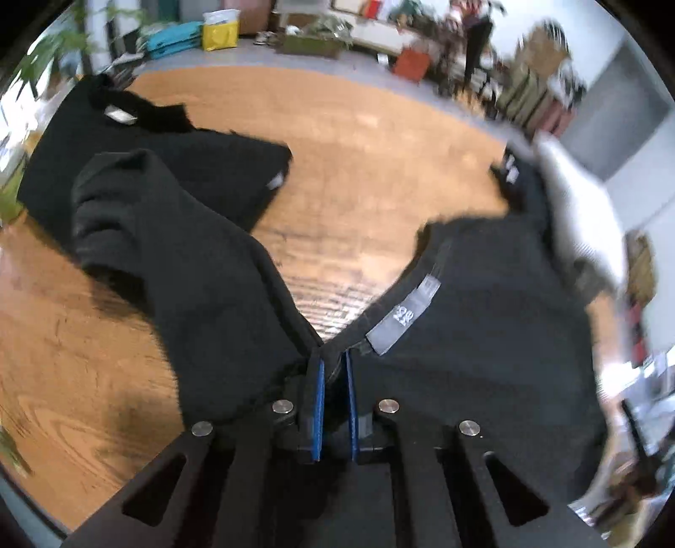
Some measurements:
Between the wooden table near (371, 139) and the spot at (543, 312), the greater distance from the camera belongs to the wooden table near (371, 139).
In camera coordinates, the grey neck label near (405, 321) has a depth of 0.177 m.
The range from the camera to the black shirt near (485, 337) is 0.186 m.
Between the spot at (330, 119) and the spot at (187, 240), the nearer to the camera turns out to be the spot at (187, 240).
